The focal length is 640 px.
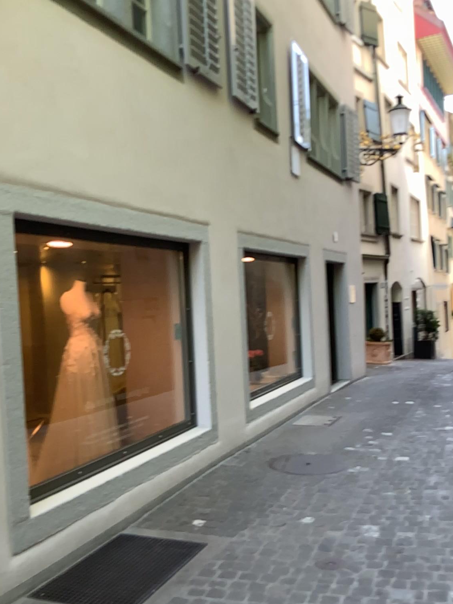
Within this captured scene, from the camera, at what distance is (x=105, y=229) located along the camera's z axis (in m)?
4.37

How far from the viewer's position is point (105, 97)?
4.39m

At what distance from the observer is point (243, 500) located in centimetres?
465

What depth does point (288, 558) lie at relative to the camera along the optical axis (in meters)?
3.64

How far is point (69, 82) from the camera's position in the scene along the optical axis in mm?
4027

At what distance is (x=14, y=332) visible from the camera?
351cm

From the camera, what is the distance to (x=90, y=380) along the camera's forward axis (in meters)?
4.48

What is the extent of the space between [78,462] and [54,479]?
0.84ft

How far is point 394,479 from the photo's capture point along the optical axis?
491 centimetres

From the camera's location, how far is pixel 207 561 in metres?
3.68

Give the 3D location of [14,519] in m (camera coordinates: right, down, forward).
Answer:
(-1.13, 1.16, 3.41)

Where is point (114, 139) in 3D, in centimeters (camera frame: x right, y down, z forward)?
(-78, -113, 447)

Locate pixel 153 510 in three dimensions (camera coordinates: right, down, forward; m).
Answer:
(-0.52, 1.49, 4.54)
